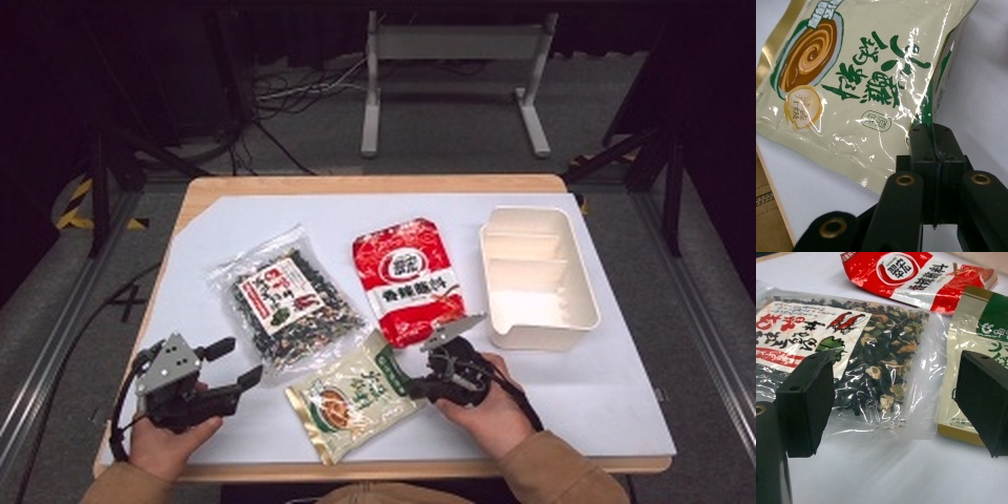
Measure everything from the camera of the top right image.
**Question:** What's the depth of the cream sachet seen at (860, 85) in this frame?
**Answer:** 135 millimetres.

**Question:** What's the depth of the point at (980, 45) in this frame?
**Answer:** 126 millimetres.

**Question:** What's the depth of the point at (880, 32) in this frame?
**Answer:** 140 millimetres.

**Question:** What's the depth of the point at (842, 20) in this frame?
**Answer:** 158 millimetres.

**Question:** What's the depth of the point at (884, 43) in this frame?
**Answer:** 135 millimetres.

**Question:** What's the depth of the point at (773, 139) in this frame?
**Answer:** 157 millimetres.

